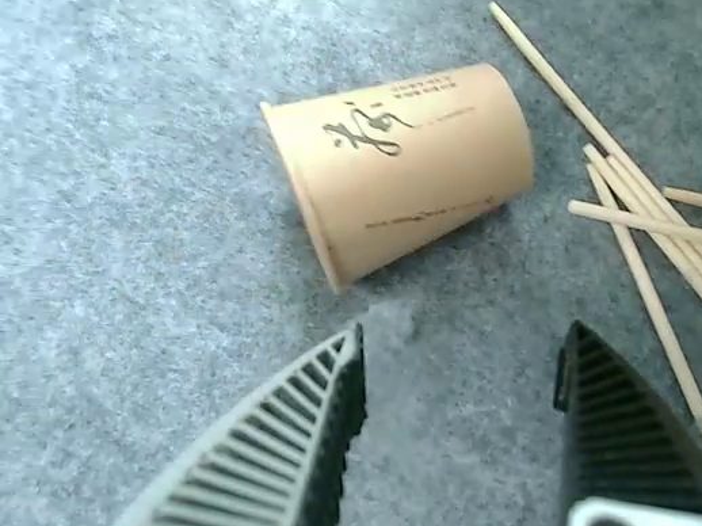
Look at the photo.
Prompt: width of the tan paper cup @ (400, 160) (centimeters)?
Response: Roughly 5.1 centimetres

Prompt: depth from camera for the tan paper cup @ (400, 160)
(Unit: centimeters)
Response: Roughly 18.3 centimetres

Prompt: Roughly how long would you say the tan paper cup @ (400, 160) is (centimeters)?
Response: Roughly 7.6 centimetres

